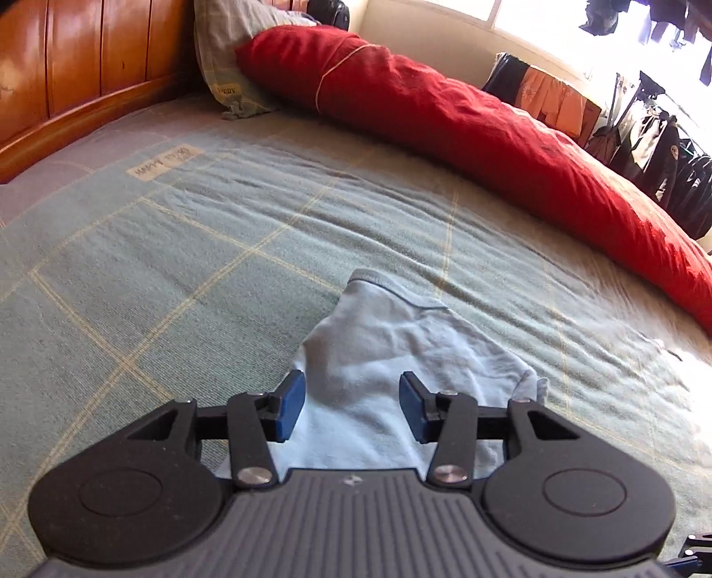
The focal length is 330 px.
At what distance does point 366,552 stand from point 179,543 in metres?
0.030

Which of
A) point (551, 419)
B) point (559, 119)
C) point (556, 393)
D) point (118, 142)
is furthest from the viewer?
point (559, 119)

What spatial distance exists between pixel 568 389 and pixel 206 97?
2.870ft

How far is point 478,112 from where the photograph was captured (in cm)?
55.0

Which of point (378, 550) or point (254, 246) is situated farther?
point (254, 246)

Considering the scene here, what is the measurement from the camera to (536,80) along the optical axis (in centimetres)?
117.4

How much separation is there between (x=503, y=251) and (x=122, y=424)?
1.488 feet

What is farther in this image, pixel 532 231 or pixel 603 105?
pixel 603 105

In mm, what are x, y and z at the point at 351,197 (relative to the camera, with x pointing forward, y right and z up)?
(401, -1, 129)

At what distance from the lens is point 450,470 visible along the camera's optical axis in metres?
0.063

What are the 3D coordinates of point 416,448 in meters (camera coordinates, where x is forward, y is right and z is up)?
(0.172, 0.036, -0.083)

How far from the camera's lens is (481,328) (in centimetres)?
29.4

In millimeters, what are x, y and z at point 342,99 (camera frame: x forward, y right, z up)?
(560, -18, 391)

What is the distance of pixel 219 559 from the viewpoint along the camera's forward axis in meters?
0.037

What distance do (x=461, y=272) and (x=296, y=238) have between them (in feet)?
0.589

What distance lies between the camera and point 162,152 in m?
0.388

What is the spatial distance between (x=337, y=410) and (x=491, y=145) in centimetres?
55.2

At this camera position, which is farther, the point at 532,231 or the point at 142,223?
the point at 532,231

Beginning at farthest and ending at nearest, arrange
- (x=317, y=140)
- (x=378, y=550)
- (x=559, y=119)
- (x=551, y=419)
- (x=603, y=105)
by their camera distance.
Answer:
(x=603, y=105) → (x=559, y=119) → (x=317, y=140) → (x=551, y=419) → (x=378, y=550)

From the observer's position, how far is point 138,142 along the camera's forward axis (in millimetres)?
402

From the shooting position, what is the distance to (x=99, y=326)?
0.185 meters

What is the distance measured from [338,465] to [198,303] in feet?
0.498

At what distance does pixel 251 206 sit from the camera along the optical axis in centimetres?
33.3
